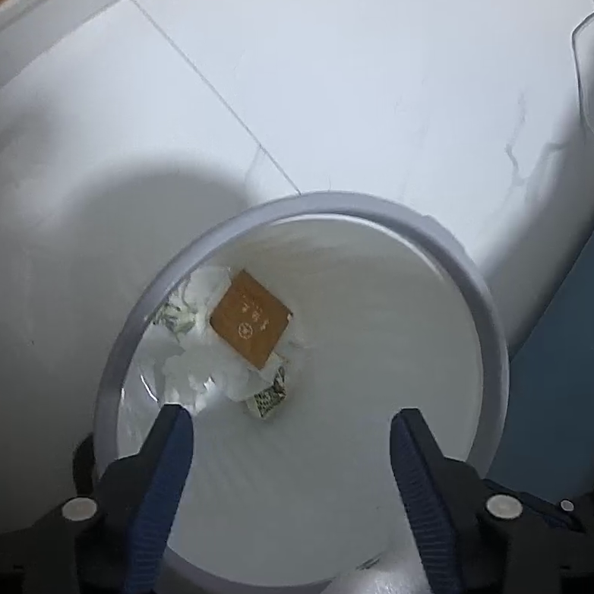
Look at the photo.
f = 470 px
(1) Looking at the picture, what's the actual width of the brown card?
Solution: about 0.057 meters
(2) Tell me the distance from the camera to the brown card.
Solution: about 0.377 meters
